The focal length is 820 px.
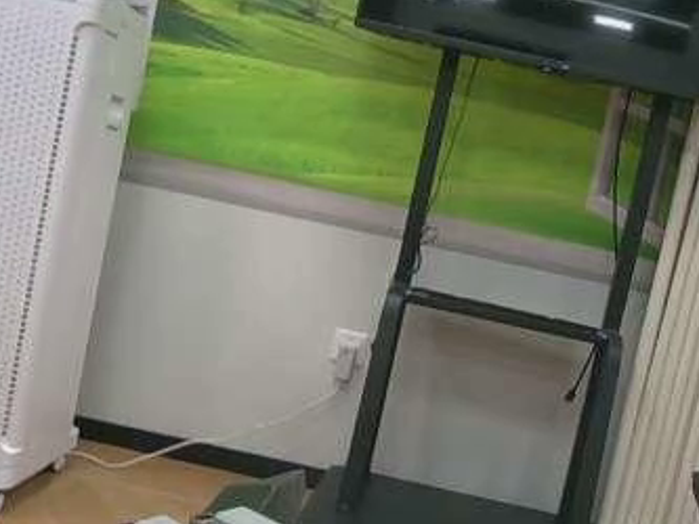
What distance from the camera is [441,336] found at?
212.5 centimetres

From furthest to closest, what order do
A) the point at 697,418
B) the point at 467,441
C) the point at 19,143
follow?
the point at 467,441 > the point at 697,418 > the point at 19,143

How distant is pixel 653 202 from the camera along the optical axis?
2033 millimetres

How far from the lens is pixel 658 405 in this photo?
75.39 inches

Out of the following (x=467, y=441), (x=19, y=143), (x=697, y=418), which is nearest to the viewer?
(x=19, y=143)

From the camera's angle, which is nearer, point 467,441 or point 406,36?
point 406,36

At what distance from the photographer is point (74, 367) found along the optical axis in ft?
6.327

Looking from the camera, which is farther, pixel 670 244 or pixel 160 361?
pixel 160 361

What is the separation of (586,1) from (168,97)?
1.062 meters

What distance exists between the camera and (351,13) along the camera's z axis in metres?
2.101

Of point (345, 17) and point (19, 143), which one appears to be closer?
point (19, 143)

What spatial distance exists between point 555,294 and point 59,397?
119.6 centimetres

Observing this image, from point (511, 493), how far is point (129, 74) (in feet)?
4.542

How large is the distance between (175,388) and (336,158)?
74.0cm

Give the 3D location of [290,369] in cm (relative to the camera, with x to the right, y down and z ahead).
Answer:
(-14.9, 28.5, 218.2)

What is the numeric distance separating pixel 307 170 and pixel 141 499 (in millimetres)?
886

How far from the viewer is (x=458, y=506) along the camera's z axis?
1.993m

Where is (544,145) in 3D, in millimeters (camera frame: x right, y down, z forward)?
(496, -296, 2061)

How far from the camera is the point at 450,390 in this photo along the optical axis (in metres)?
2.131

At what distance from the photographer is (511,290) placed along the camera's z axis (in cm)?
209.5

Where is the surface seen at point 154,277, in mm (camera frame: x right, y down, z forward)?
(-498, 44, 2215)

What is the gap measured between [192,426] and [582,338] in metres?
1.062

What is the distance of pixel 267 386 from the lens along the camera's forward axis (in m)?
2.193
